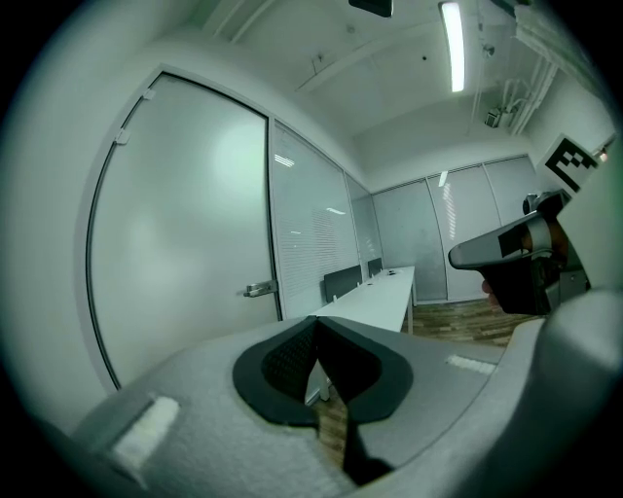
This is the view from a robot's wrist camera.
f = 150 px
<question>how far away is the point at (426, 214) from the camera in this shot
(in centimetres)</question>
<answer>220.5</answer>
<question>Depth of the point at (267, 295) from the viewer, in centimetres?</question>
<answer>78.5</answer>
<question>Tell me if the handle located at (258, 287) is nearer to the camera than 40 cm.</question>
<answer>No.</answer>
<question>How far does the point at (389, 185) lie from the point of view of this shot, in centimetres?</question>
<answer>255.1</answer>
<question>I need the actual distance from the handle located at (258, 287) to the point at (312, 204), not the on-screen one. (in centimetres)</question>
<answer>81.0</answer>
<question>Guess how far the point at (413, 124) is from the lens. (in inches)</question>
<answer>82.3</answer>
